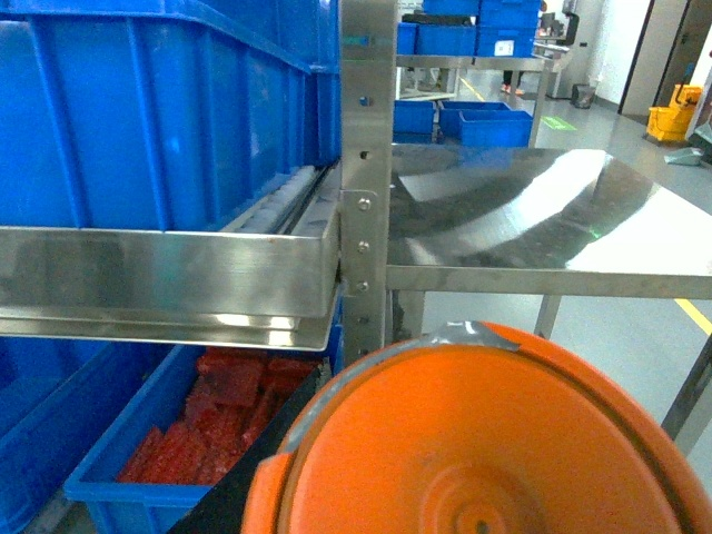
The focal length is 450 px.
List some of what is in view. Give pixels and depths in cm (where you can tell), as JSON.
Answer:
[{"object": "steel table", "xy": [556, 223], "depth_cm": 71.7}, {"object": "orange cap", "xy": [478, 444], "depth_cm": 12.0}, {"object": "yellow mop bucket", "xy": [672, 117]}]

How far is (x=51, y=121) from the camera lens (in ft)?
1.020

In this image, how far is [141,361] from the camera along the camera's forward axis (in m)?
1.055

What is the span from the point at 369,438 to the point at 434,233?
578 millimetres

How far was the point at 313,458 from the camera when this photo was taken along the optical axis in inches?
4.13

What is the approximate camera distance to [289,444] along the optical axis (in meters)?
0.107

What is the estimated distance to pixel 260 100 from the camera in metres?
0.485

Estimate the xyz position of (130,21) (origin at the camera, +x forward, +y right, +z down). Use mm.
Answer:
(283, -148, -164)

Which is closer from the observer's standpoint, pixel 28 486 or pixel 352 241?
pixel 352 241

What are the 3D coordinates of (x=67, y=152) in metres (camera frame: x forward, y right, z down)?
(0.321, -0.213, -0.090)

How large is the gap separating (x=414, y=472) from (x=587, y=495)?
42mm

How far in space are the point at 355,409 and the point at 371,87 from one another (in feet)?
1.151

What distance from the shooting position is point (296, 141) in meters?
0.690

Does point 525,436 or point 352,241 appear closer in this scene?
point 525,436

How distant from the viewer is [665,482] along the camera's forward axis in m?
0.103

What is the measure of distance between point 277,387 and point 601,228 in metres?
0.660

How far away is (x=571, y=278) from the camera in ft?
1.911

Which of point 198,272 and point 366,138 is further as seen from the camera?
point 366,138
